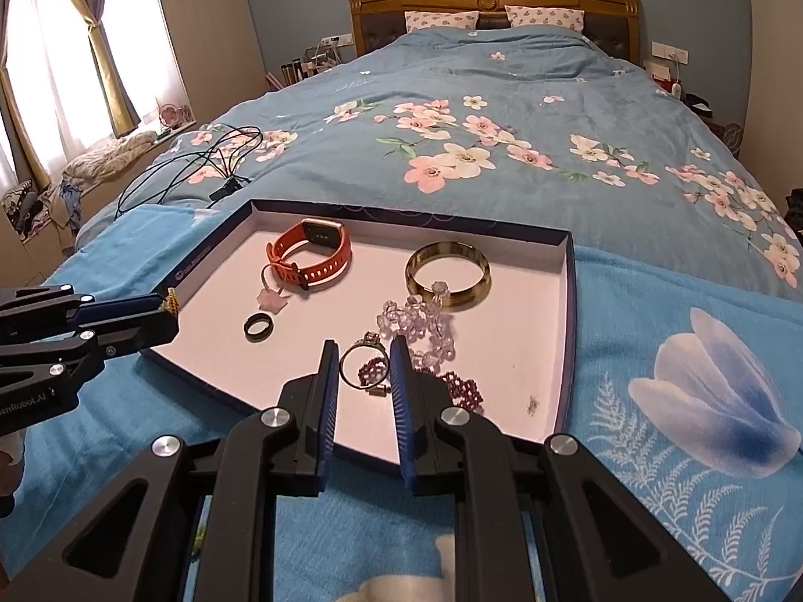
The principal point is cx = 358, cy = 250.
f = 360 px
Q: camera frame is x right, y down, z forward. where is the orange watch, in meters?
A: -0.030, -0.024, 0.298
